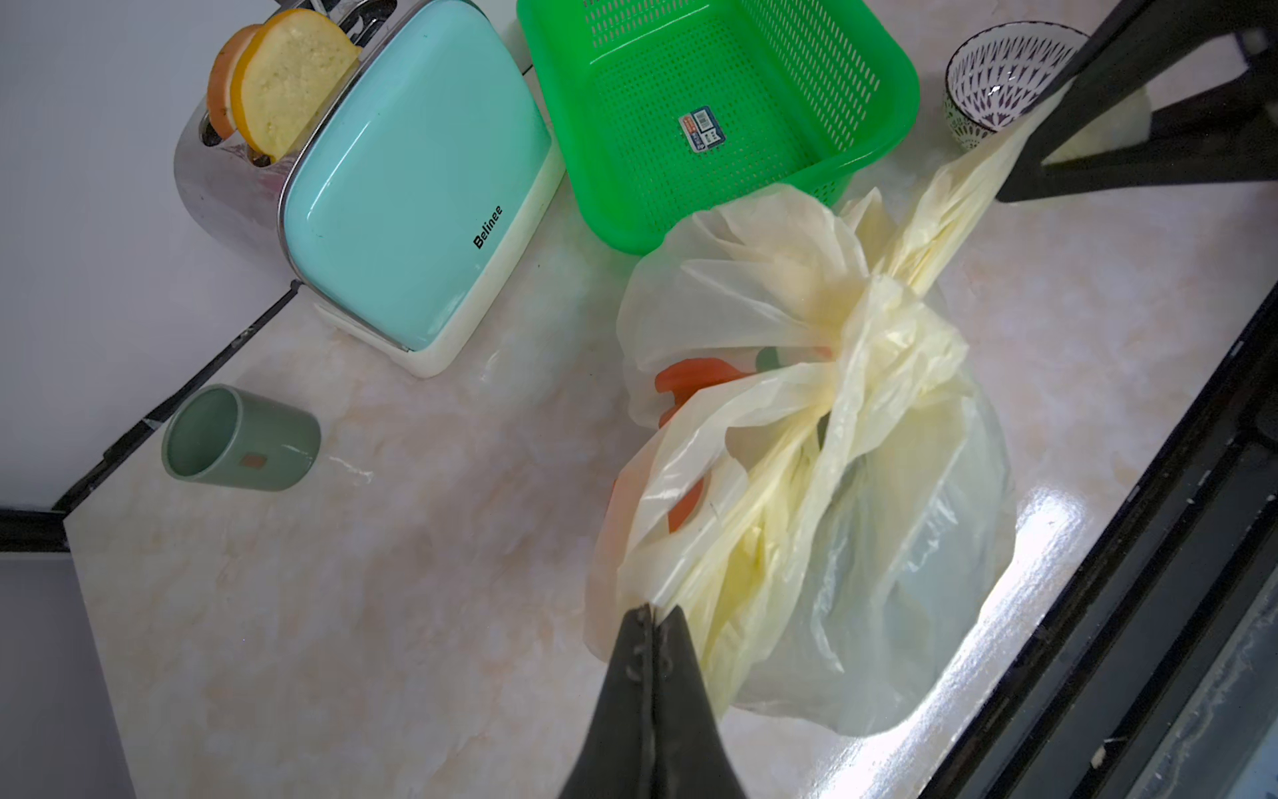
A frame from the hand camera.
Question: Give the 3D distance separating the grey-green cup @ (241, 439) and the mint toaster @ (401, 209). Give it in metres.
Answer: 0.230

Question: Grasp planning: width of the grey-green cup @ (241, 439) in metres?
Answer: 0.078

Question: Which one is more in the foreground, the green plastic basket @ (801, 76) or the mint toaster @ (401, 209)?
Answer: mint toaster

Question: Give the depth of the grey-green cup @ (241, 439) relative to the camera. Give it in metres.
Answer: 0.374

